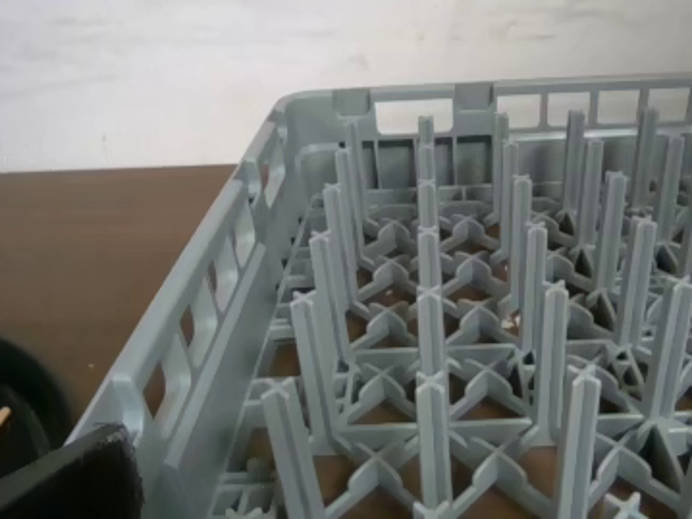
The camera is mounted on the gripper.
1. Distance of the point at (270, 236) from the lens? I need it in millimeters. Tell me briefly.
Seen from the camera, the point at (270, 236) lies at a depth of 409 mm.
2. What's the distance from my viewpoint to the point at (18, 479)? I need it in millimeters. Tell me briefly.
From the viewpoint of this photo, the point at (18, 479) is 80 mm away.
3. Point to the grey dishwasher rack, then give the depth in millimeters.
(596, 330), 347 mm
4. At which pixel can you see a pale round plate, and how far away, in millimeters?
I can't see the pale round plate here.
